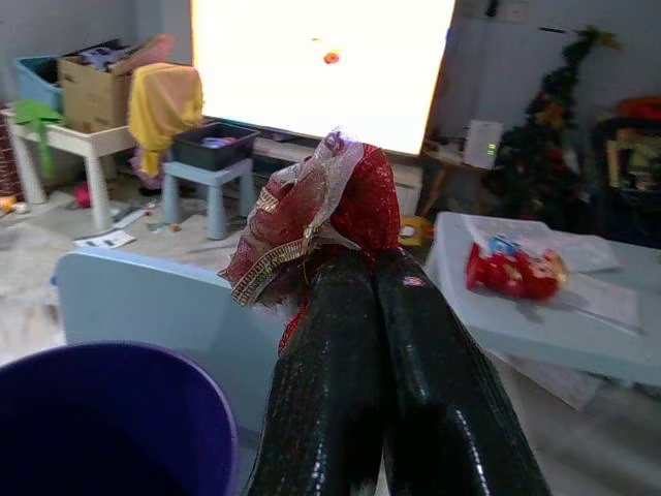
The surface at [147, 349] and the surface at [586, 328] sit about 78 centimeters from each other.
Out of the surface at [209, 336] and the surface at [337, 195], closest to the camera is the surface at [337, 195].
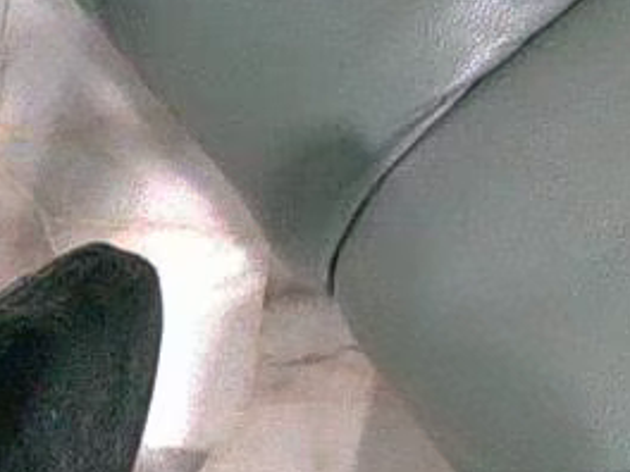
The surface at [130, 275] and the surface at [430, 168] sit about 23 centimeters from each other.
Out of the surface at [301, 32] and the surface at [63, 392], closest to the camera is the surface at [63, 392].
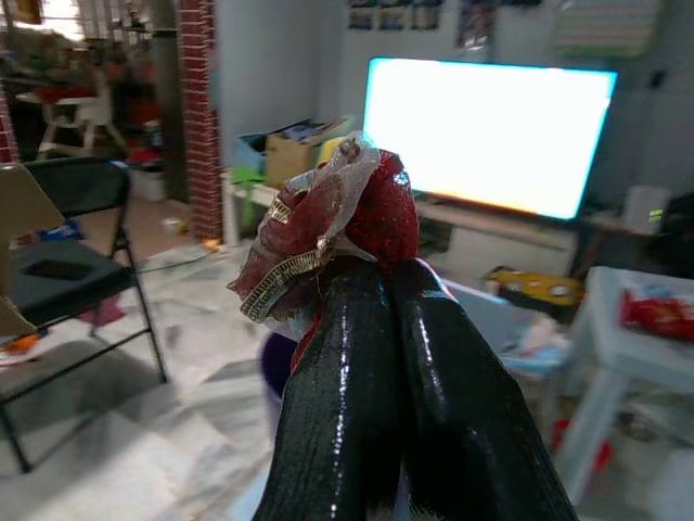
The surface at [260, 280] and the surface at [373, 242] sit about 3 centimeters from each other.
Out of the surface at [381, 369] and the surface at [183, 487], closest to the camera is the surface at [381, 369].
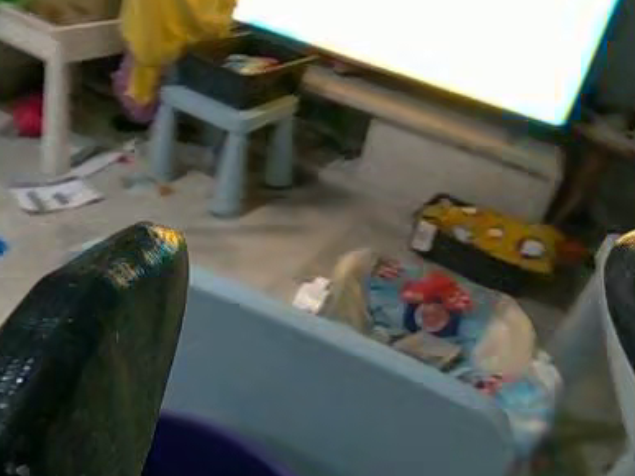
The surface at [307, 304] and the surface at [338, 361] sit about 57 centimeters from each other.
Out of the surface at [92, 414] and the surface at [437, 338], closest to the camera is the surface at [92, 414].
